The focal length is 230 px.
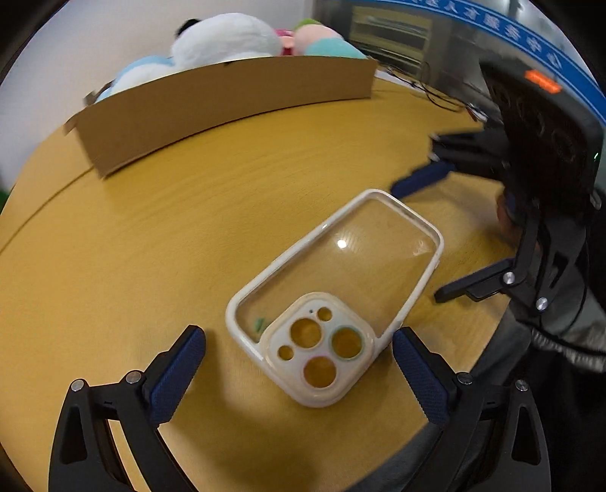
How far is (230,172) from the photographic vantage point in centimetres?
18.7

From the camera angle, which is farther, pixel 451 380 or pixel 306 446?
pixel 306 446

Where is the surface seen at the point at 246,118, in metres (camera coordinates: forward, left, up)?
(0.249, 0.068, 0.177)

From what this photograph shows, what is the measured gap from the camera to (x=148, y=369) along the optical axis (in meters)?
0.069

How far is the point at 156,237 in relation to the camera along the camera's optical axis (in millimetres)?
147

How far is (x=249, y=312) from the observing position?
0.408 feet

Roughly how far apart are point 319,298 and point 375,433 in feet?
0.263

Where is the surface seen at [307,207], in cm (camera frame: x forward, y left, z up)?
(16.8, -0.5, 3.8)

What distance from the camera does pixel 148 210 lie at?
161 millimetres

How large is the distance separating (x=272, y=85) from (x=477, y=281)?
0.299 metres

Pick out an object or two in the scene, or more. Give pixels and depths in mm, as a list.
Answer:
- round wooden table [189, 235]: 149 mm
- cardboard box [227, 106]: 223 mm

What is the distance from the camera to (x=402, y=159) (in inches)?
8.67

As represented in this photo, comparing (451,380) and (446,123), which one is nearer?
(451,380)

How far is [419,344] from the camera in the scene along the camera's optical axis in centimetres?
8.9

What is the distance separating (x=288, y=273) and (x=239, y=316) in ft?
0.128

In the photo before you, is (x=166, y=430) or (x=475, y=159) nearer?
(x=166, y=430)

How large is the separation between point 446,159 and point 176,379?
9.22 inches

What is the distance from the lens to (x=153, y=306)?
0.121 m
